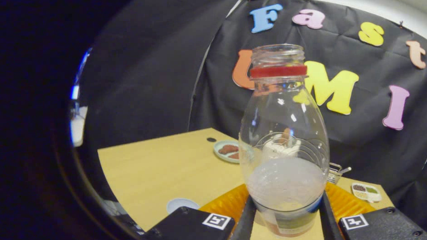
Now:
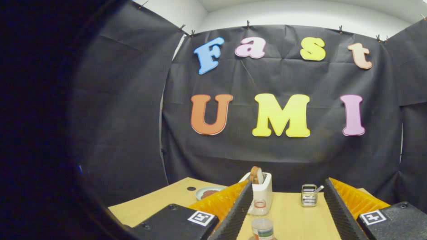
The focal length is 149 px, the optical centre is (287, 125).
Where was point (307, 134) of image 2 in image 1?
[347, 112]
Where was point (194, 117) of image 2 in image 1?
[237, 69]
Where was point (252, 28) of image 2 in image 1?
[312, 2]
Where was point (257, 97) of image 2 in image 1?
[306, 63]
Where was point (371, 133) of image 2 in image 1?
[407, 133]
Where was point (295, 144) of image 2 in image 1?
[332, 118]
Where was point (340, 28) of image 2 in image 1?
[400, 23]
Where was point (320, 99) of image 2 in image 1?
[369, 81]
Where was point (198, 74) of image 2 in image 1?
[250, 32]
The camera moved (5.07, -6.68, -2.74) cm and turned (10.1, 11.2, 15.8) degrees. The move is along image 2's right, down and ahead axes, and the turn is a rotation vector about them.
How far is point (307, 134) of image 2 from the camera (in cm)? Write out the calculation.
Match in image 1: (347, 112)
Lens distortion: small
Without the rotation = (347, 112) rotated by (-10.1, -11.2, -15.8) degrees = (313, 127)
Shift in y = 127 − 134 = -7 px, too small to triangulate
Estimated depth ≈ 90.9 cm
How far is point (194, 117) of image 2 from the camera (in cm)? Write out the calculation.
Match in image 1: (237, 69)
Lens distortion: too large to triangulate
Estimated depth ≈ 94.2 cm
